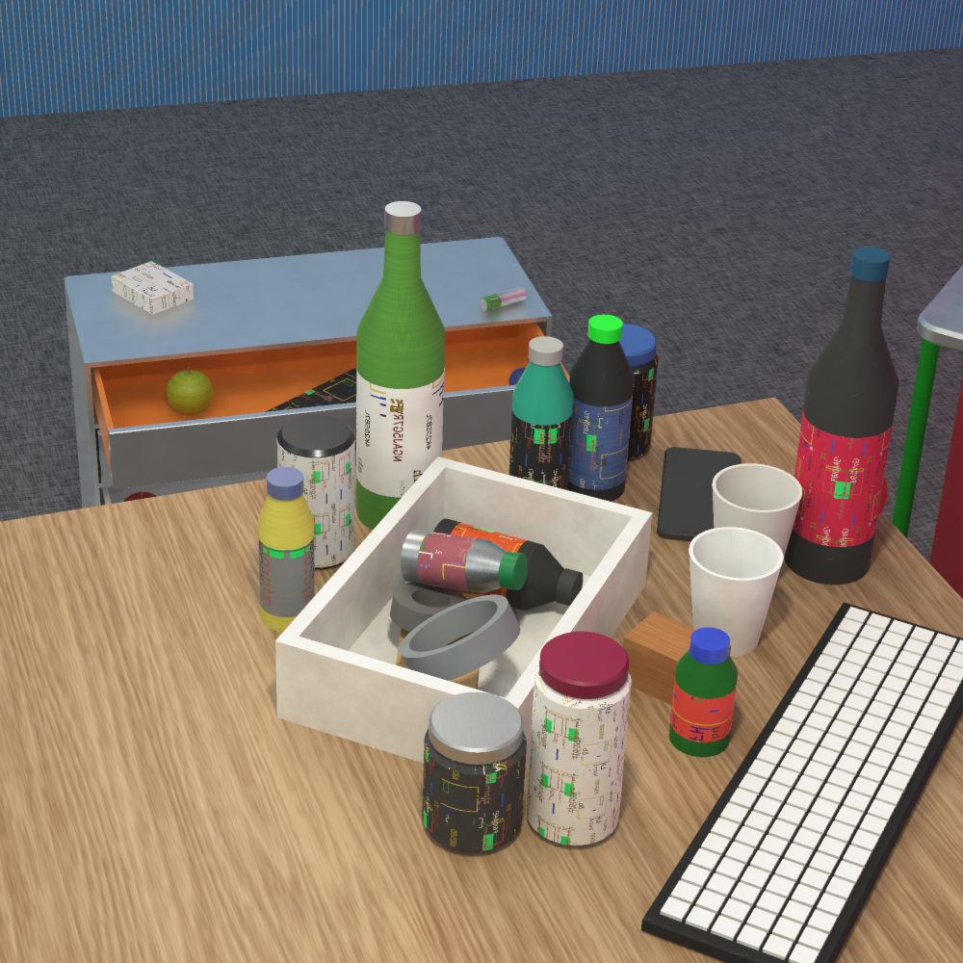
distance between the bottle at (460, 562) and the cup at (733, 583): 0.22m
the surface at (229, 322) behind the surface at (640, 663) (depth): 1.36m
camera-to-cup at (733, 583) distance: 1.72m
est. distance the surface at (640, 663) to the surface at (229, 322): 1.49m
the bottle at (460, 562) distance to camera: 1.72m
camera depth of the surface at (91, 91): 4.94m
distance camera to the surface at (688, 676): 1.63m
